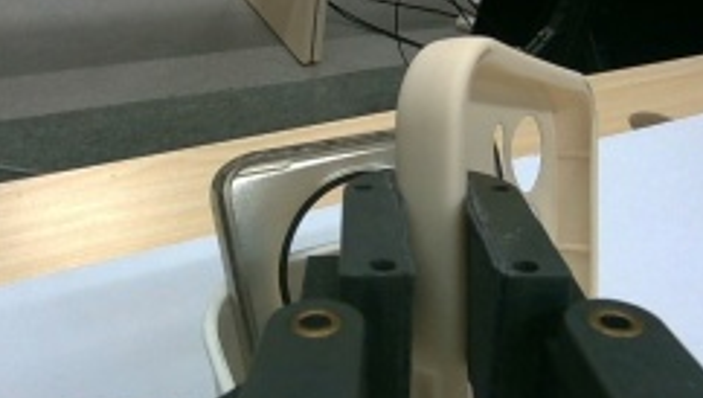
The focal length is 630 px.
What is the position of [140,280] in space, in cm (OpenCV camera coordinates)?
(-9.2, 3.5, 27.9)

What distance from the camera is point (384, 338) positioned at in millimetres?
79

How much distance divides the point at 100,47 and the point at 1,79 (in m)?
0.28

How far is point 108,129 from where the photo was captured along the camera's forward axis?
1.49 meters

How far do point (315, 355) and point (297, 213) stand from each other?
9.4 centimetres

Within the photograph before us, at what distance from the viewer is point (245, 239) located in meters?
0.15

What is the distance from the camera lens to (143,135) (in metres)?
1.48

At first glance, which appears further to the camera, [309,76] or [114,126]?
[309,76]

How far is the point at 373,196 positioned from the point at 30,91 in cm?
169.0

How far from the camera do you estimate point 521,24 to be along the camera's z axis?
5.046ft

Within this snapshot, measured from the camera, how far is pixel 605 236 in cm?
33.6

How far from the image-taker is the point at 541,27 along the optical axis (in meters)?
1.52

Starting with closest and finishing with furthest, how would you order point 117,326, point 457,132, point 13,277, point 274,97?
point 457,132
point 117,326
point 13,277
point 274,97

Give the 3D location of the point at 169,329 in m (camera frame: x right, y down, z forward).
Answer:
(-0.074, 0.053, 0.262)

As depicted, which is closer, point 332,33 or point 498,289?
point 498,289

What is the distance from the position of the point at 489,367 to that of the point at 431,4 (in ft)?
6.89

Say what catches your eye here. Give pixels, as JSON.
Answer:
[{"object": "case", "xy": [515, 106]}]

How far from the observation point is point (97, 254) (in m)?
0.32
